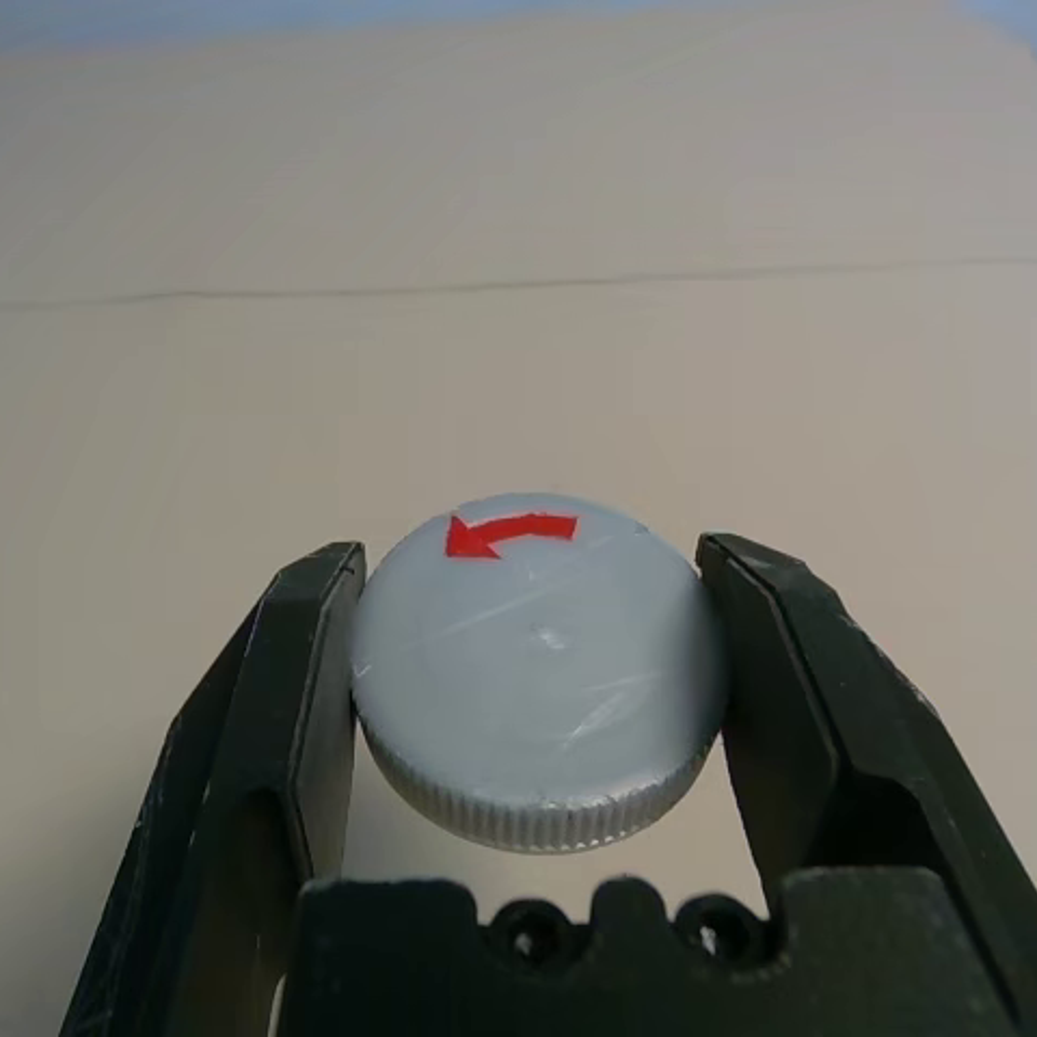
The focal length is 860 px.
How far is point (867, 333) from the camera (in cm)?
35.5
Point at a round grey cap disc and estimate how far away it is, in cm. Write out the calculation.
Pixel: (543, 675)
Opposite edges: (355, 672), (724, 672)
Span in pixels = 724 - 355 = 369 px
Real span: about 4.8 cm
Depth = focal length * real span / span in pixels = 860 * 4.8 / 369 = 11.2 cm
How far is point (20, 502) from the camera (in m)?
0.310
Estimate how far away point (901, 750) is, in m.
0.081
